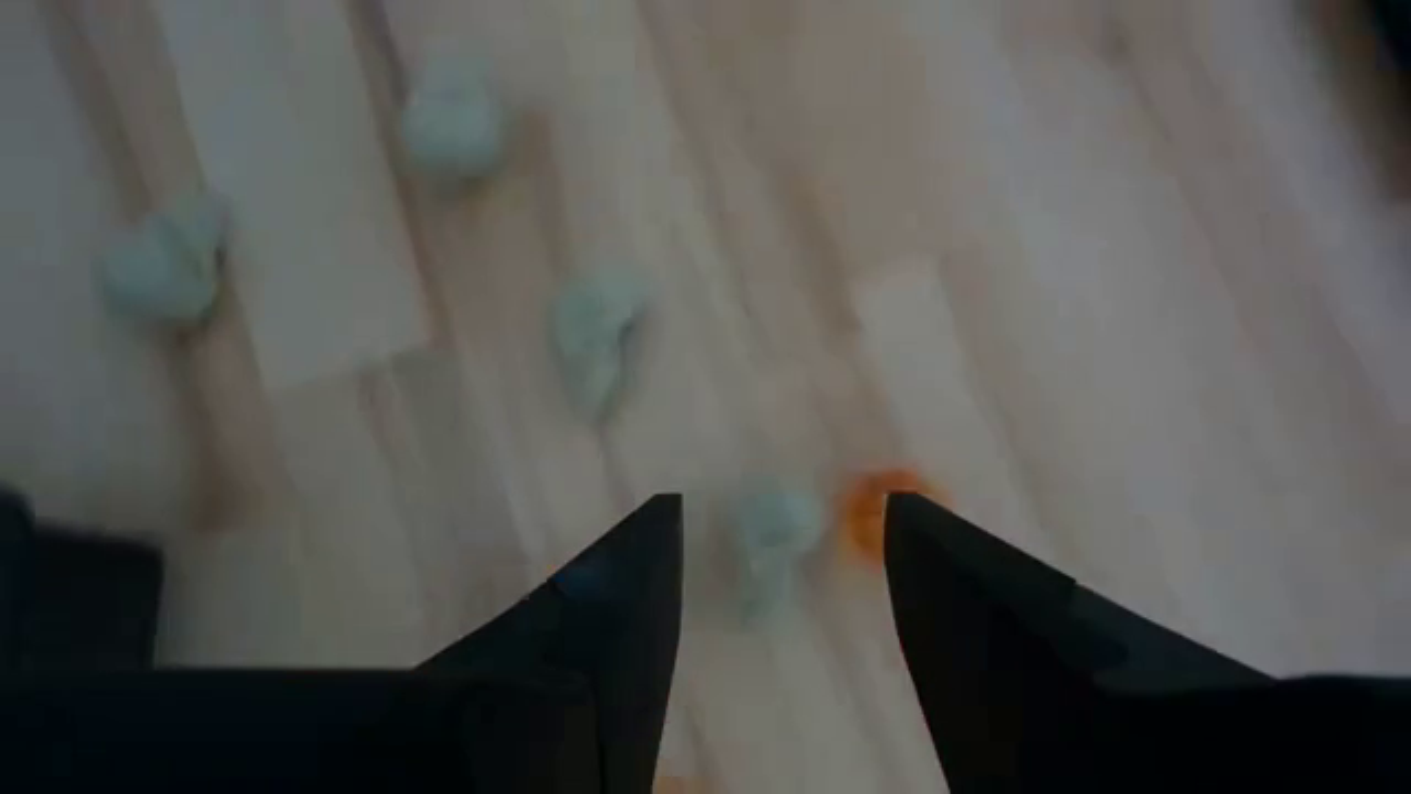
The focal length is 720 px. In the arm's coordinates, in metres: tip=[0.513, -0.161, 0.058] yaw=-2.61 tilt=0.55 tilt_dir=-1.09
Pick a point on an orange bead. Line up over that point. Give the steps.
Orange bead: at (865, 503)
Where the gripper would land: (752, 528)
Gap right in the image ≈ 0.027 m
Gap up in the image ≈ 0.006 m
Image right, in the arm's axes = (cos(yaw), sin(yaw)) = (cos(-2.61), sin(-2.61)) = (-0.862, -0.507)
Image up, in the arm's axes = (-sin(yaw), cos(yaw)) = (0.507, -0.862)
Move = gap right × image right + gap up × image up = 0.027 × (-0.862, -0.507) + 0.006 × (0.507, -0.862) = (-0.020, -0.019) m
Target = tip + move = (0.513, -0.161) + (-0.020, -0.019) = (0.493, -0.180) m
Length of the move = √((-0.020)² + (-0.019)²) = 0.028 m
Already lined up (within 0.02 m)? 0.028 ≥ 0.02, so no
